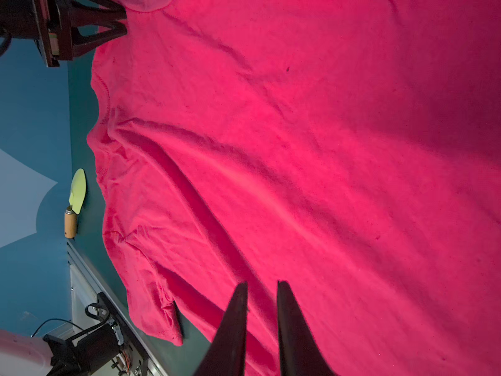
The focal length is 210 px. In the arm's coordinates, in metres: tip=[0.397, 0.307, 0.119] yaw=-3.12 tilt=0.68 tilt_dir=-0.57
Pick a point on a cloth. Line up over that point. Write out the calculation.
Cloth: at (314, 163)
Where the gripper would land: (320, 232)
Offset right in the image ≈ -0.006 m
Offset up in the image ≈ 0.054 m
Image right, in the arm's axes = (cos(yaw), sin(yaw)) = (cos(-3.12), sin(-3.12)) = (-1.000, -0.022)
Image up, in the arm's axes = (-sin(yaw), cos(yaw)) = (0.022, -1.000)
Move = offset right * image right + offset up * image up = -0.006 * (-1.000, -0.022) + 0.054 * (0.022, -1.000) = (0.007, -0.054) m
Goal = tip + move = (0.397, 0.307) + (0.007, -0.054) = (0.404, 0.253) m
Distance to move = sqrt(0.007^2 + (-0.054)^2) = 0.054 m
Lined up before moving (within 0.02 m)? 0.054 >= 0.02, so no
